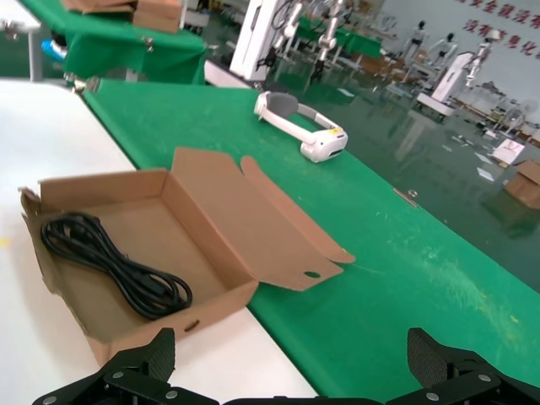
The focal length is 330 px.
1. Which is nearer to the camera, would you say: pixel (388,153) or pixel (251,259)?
Pixel (251,259)
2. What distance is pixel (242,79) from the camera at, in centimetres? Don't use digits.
Two hundred forty-two centimetres
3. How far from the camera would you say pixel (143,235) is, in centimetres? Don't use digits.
Forty-six centimetres
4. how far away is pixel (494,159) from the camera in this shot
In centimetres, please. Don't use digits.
Three hundred eighty-seven centimetres
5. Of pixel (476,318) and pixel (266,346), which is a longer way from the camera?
Pixel (476,318)
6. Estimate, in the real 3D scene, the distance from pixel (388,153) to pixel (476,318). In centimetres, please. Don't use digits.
Two hundred sixty-two centimetres
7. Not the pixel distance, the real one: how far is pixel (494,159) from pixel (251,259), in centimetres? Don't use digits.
Four hundred forty centimetres
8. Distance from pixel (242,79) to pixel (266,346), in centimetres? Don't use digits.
Two hundred thirty-one centimetres
